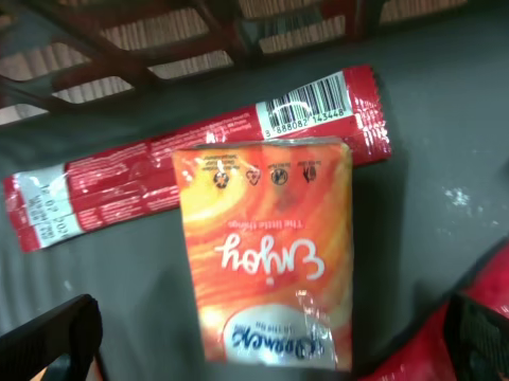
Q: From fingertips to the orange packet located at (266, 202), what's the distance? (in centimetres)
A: That's about 3.1 cm.
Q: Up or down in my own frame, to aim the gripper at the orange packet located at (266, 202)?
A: It's up in the gripper's frame.
